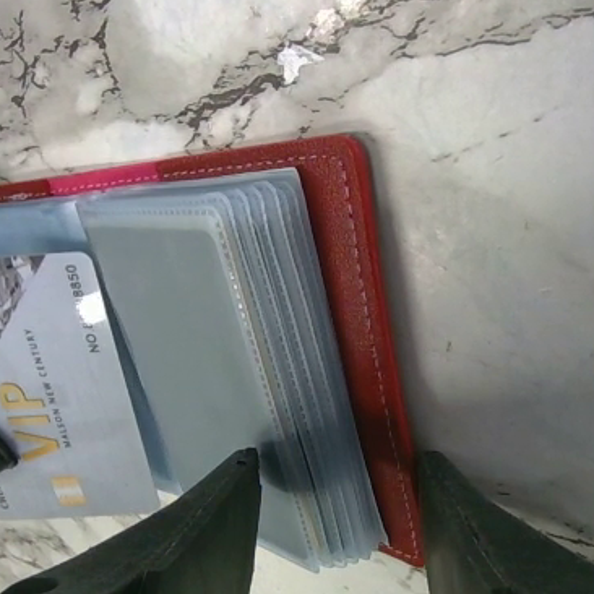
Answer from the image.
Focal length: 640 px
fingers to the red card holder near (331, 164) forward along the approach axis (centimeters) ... 2.8
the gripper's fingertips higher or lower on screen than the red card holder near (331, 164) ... lower
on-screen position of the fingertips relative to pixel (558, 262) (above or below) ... below
